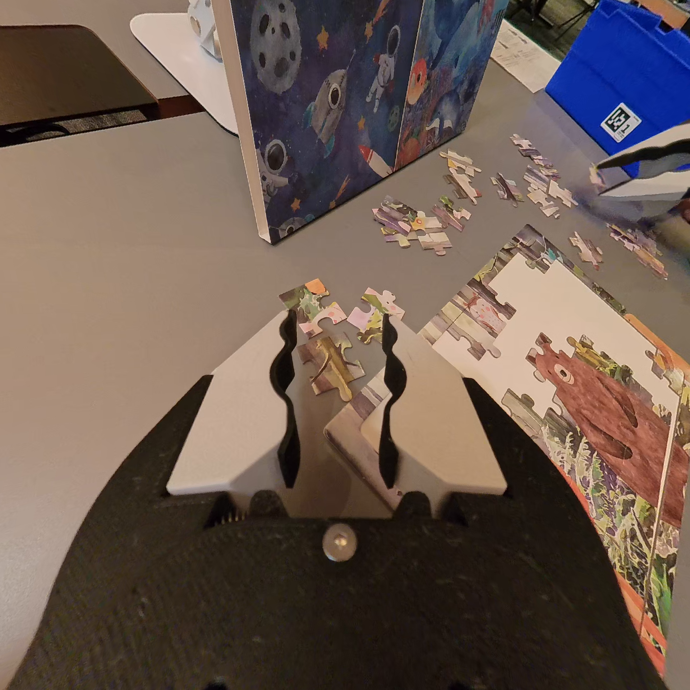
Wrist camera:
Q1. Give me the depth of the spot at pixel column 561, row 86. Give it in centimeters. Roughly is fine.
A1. 46 centimetres

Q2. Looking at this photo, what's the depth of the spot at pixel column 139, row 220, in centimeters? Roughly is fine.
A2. 18 centimetres

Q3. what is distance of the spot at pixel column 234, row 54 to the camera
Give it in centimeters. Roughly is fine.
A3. 12 centimetres

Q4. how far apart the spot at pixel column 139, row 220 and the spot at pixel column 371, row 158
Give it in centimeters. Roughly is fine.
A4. 17 centimetres

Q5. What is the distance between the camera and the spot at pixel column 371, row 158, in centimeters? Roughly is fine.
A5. 23 centimetres

